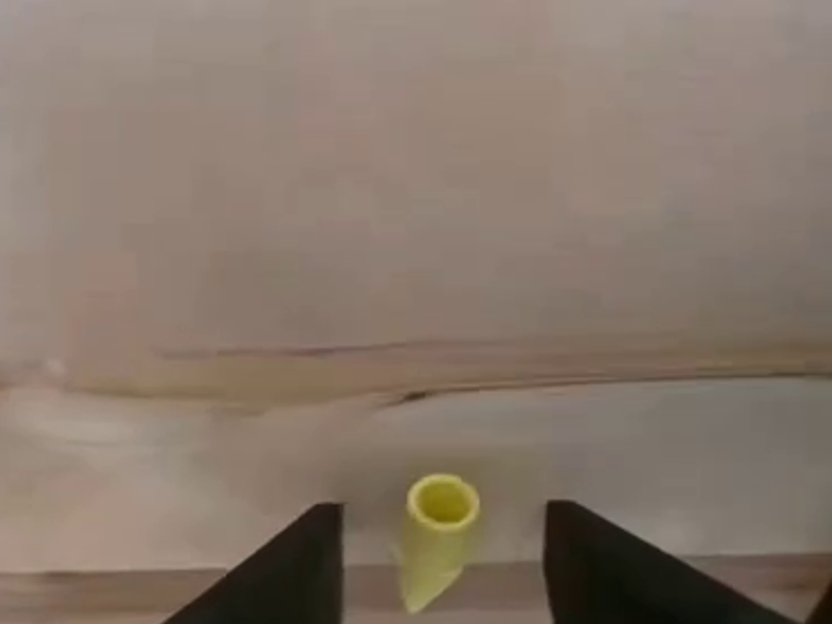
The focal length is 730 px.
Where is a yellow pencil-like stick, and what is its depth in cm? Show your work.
Pixel: (444, 503)
Opposite edges: (402, 538), (472, 550)
Apparent size = sqrt((472 - 402)^2 + (550 - 538)^2) = 71 px
Actual size: about 1.1 cm
Depth = focal length * actual size / apparent size = 730 * 1.1 / 71 = 11.3 cm
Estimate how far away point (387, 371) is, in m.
0.099
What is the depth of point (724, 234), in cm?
8.5
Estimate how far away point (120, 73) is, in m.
0.075
